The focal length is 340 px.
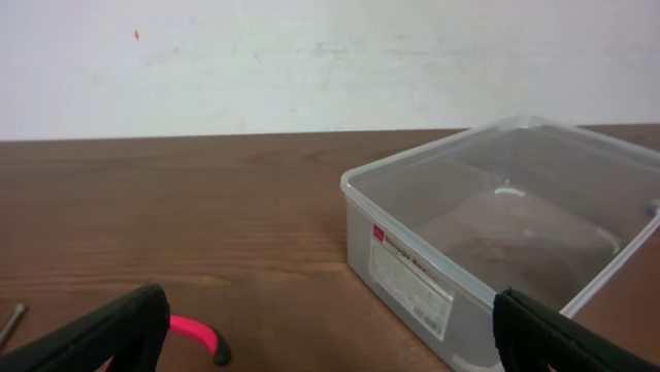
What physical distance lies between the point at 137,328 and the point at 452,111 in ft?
2.06

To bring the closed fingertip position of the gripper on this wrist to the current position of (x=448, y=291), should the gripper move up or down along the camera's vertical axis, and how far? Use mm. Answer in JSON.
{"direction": "down", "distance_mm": 31}

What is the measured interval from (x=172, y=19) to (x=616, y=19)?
0.73 meters

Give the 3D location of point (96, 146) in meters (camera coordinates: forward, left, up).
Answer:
(0.545, 0.388, 0.066)

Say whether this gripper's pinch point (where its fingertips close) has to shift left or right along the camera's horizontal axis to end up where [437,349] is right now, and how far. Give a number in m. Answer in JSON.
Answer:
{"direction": "right", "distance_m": 0.080}

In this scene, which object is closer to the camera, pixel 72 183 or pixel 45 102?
pixel 72 183

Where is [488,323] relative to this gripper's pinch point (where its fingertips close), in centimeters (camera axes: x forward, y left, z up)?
(9.3, -8.9, -4.4)

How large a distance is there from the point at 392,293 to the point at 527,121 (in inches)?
11.75

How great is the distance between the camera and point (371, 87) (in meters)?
0.58

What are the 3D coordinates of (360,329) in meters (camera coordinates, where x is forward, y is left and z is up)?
(0.273, -0.023, -0.117)

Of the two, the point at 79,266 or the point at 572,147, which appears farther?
the point at 572,147

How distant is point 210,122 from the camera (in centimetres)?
57.6

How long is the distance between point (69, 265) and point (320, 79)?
16.53 inches

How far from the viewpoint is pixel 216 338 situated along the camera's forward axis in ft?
0.83

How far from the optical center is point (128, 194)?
0.43 m

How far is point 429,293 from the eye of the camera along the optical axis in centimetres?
22.1

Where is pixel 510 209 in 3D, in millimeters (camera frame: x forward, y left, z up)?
(423, -227, -29)

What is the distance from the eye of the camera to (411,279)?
23.3cm

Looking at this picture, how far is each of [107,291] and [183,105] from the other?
34.9 centimetres

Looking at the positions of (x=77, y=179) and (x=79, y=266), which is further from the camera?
(x=77, y=179)

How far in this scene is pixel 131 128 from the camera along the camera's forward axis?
22.31 inches

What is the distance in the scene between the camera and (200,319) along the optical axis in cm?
27.6

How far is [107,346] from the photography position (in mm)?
71

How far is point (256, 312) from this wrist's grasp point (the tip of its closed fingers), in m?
0.21

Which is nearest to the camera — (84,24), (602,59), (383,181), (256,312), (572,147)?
(256,312)

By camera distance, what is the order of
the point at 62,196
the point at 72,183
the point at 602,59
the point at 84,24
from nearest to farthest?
the point at 62,196, the point at 72,183, the point at 84,24, the point at 602,59

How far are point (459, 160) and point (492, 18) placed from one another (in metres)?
0.33
